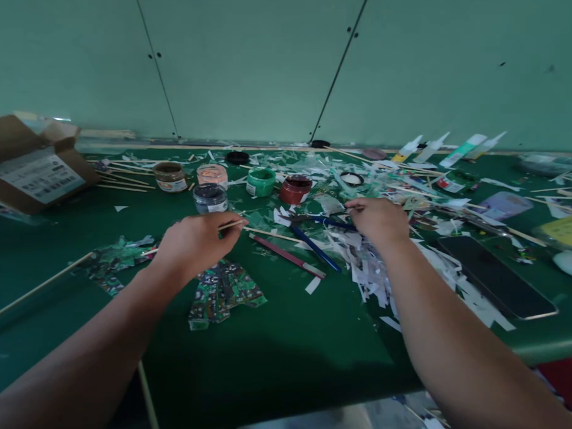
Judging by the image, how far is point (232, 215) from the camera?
0.257 metres

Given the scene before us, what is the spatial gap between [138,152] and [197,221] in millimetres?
380

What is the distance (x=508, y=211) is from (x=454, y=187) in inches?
4.47

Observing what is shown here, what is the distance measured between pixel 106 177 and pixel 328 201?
0.431m

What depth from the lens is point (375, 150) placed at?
640mm

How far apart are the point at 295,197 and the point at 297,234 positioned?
4.06 inches

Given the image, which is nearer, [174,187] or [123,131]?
[174,187]

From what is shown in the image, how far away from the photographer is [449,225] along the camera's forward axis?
0.427 m

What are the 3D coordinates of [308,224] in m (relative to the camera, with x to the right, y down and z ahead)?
(0.037, 0.023, 0.357)

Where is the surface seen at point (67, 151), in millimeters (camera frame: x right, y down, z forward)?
(-325, -125, 265)

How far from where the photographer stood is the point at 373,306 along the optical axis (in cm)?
26.8

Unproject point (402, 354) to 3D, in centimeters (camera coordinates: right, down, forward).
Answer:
(12.7, 20.6, 23.3)

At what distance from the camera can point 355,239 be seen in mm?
348

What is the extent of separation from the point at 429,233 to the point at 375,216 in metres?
0.163

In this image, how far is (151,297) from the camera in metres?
0.168

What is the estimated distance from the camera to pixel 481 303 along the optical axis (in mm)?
308

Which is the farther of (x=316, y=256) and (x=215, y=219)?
(x=316, y=256)

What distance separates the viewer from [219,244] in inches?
8.93

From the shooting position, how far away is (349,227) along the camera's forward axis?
1.221 feet

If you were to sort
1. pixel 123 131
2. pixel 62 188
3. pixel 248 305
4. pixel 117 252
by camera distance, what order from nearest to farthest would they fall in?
pixel 248 305
pixel 117 252
pixel 62 188
pixel 123 131

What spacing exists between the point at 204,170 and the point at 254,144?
28.5 cm

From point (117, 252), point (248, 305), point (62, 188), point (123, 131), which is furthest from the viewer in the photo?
point (123, 131)
